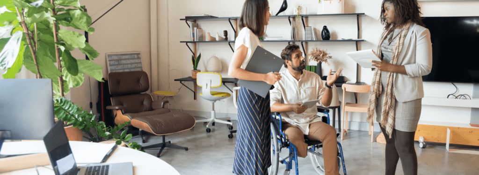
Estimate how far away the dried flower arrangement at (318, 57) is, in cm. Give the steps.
Opposite edges: (308, 53), (331, 58)
Real size across the view ≈ 31.8 cm
Apparent size = sqrt((331 - 308)^2 + (58 - 53)^2) = 24 px
Focal length ≈ 320 px
Distance from the camera = focal length * real size / apparent size = 320 * 31.8 / 24 = 424.0 cm
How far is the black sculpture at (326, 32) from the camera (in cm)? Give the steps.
Opposite edges: (325, 25), (325, 40)
Real size across the view ≈ 19.9 cm
Apparent size = 40 - 25 = 15 px
Distance from the camera = focal length * real size / apparent size = 320 * 19.9 / 15 = 424.5 cm
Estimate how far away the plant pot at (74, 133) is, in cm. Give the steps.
Opposite edges: (65, 132), (82, 132)
Real size across the view ≈ 10.8 cm
Apparent size = 82 - 65 = 17 px
Distance from the camera = focal length * real size / apparent size = 320 * 10.8 / 17 = 203.3 cm
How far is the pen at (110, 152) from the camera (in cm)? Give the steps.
Opposite edges: (116, 144), (102, 162)
Real size across the view ≈ 8.6 cm
Apparent size = sqrt((116 - 102)^2 + (162 - 144)^2) = 23 px
Distance from the camera = focal length * real size / apparent size = 320 * 8.6 / 23 = 119.7 cm
